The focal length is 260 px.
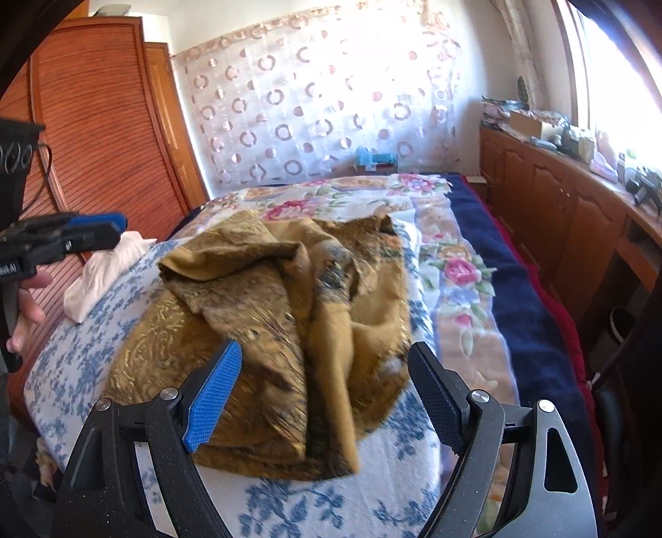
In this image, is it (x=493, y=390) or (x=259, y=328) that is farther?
(x=493, y=390)

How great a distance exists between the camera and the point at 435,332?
0.507m

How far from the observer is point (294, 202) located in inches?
48.07

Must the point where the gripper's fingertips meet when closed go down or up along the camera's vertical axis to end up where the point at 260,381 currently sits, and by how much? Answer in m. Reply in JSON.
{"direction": "down", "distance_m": 0.030}

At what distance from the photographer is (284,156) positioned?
196.4 cm

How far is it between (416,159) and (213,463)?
210.9 cm

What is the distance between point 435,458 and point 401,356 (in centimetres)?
7.9

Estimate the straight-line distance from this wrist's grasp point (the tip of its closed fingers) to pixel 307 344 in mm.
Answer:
44

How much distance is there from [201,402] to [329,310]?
0.370 feet

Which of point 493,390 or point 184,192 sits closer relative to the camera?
point 493,390

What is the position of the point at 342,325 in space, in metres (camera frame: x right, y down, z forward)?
(0.012, 0.034, 0.166)

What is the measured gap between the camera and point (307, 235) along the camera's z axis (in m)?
0.337

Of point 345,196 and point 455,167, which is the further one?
point 455,167

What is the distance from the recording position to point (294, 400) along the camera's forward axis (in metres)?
0.132

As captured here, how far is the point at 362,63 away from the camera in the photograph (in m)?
1.381

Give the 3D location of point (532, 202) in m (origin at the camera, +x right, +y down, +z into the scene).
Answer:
(1.171, -0.408, 1.037)

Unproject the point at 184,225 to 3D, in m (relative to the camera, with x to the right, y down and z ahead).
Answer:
(-0.778, -0.272, 1.249)

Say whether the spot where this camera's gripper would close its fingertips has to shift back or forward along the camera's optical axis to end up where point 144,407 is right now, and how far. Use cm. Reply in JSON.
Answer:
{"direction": "back", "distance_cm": 6.8}

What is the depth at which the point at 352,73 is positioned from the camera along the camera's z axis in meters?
1.452

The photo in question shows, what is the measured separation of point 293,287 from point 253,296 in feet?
0.115

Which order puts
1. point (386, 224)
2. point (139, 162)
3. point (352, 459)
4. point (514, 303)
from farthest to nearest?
1. point (139, 162)
2. point (514, 303)
3. point (386, 224)
4. point (352, 459)

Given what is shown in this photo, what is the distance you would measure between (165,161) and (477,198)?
62.97 inches

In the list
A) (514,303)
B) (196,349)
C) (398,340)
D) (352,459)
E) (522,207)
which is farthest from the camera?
(522,207)

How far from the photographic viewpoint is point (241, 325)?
0.175 m

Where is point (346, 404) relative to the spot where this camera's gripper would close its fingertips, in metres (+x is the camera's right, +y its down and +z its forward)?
(0.012, 0.040, 0.008)

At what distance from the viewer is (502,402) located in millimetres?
339

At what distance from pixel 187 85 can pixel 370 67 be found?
1.580 m
